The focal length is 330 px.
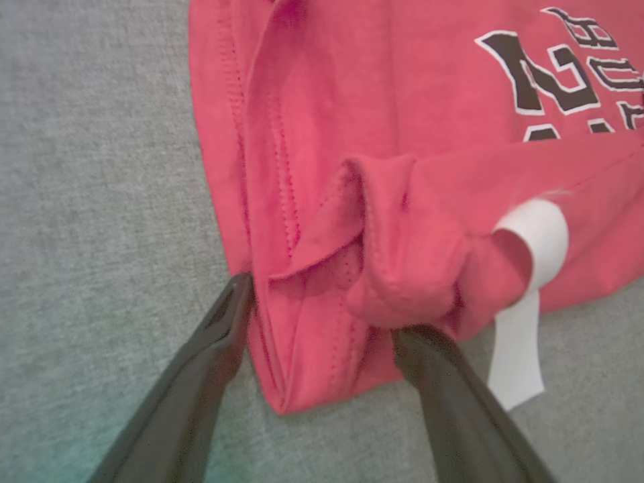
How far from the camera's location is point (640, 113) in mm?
191

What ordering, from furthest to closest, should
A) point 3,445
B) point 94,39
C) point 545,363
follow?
point 545,363
point 94,39
point 3,445

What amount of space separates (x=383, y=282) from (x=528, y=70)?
160 mm

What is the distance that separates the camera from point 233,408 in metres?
0.085

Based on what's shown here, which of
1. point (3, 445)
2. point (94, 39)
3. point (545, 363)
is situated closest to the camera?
point (3, 445)

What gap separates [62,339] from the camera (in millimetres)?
76

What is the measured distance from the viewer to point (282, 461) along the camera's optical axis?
8.6 centimetres

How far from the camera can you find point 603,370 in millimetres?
142

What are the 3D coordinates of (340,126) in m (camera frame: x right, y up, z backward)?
(0.006, 0.038, -0.109)

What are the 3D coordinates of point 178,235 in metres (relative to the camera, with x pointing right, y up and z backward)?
(-0.040, 0.002, -0.092)

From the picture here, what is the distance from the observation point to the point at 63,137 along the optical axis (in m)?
0.089

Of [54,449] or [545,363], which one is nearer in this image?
[54,449]

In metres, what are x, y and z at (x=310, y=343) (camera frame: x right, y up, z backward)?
(-0.003, -0.028, -0.089)

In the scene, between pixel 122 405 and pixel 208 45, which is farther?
pixel 208 45

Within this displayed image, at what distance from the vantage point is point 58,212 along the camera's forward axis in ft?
0.274

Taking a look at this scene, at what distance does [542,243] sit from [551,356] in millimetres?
79

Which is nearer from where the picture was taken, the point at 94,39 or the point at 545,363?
the point at 94,39

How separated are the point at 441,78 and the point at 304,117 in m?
0.069

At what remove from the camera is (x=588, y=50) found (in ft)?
0.650

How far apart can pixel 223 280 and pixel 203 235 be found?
0.56 inches

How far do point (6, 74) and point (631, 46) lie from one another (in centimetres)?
35.1

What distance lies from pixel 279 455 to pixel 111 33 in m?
0.138

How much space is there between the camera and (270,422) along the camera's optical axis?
0.288 ft
